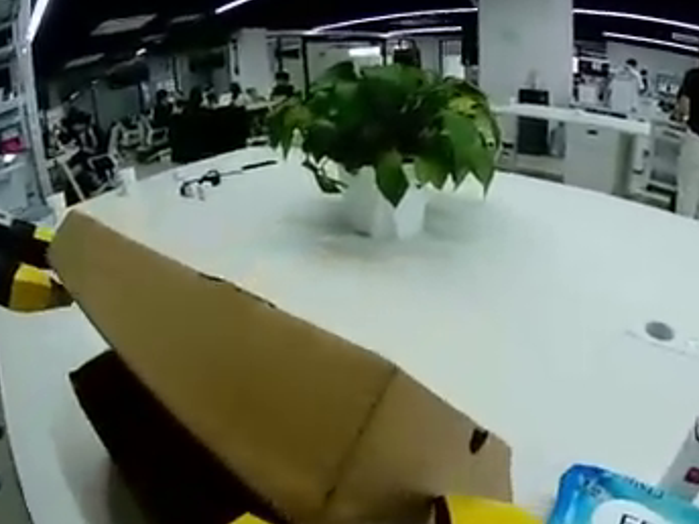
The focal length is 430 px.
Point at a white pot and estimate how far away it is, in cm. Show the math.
Pixel: (368, 214)
Opposite edges: (345, 194), (424, 219)
Size in the image = √((424 - 345)² + (219 - 194)²) = 83 px
True size ≈ 14.3 cm
Distance = focal length × true size / size in the image = 430 × 14.3 / 83 = 74.1 cm
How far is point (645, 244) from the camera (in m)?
0.664
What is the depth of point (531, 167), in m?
4.155
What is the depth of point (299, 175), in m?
1.130
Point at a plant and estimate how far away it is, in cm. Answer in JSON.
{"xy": [387, 118], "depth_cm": 55.5}
